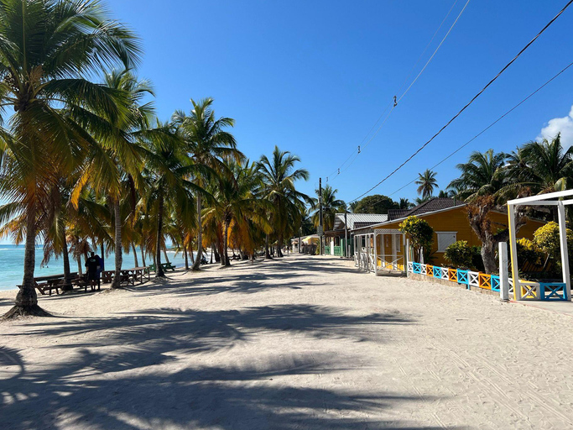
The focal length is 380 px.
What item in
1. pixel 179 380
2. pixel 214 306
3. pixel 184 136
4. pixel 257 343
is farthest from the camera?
pixel 184 136

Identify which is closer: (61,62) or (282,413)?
(282,413)

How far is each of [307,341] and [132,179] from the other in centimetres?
1295

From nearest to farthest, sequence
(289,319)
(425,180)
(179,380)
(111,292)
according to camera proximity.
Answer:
(179,380) → (289,319) → (111,292) → (425,180)

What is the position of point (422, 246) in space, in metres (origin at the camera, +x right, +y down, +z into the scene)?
(6.62, 1.54, 18.88)

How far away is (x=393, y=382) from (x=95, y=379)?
3.59 metres

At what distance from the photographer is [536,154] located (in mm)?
23851

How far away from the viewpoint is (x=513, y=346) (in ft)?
20.1

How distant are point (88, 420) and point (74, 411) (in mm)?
341

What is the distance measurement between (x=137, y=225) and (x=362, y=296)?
17.0 m

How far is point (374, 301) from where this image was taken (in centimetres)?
1063

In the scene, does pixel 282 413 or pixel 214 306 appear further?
pixel 214 306

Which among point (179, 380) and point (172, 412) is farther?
point (179, 380)

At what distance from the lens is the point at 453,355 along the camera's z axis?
5.57 metres

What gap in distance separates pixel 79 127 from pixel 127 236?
11027 millimetres

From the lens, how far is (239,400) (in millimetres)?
3952

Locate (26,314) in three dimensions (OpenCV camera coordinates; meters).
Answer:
(-6.26, 2.39, 9.07)

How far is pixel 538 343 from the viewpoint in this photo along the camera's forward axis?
247 inches

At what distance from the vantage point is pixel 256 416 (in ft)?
11.7

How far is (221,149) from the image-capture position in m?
23.1

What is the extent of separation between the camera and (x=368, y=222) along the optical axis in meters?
37.0

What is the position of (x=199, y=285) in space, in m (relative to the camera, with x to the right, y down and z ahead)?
(-3.71, 2.98, 16.21)

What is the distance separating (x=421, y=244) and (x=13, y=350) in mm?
16577
